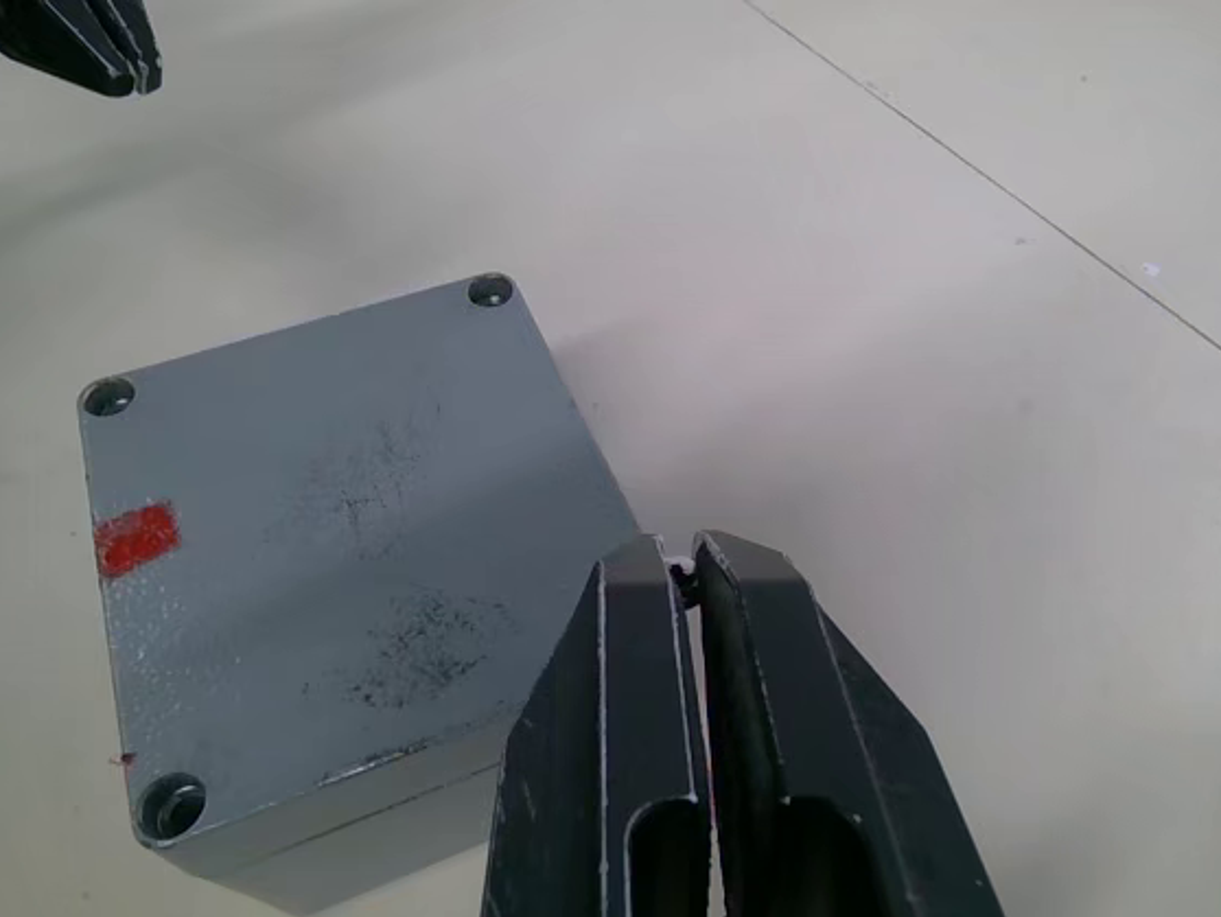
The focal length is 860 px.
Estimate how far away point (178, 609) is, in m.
0.114
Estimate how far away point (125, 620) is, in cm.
11.3
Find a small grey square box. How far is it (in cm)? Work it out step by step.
Location: (359, 508)
Edges: (111, 670), (632, 527)
Size in the image = sqrt((632 - 111)^2 + (670 - 527)^2) = 540 px
Physical size ≈ 7.0 cm
Distance from the camera = focal length * physical size / size in the image = 860 * 7.0 / 540 = 11.1 cm
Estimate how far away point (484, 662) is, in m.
0.108
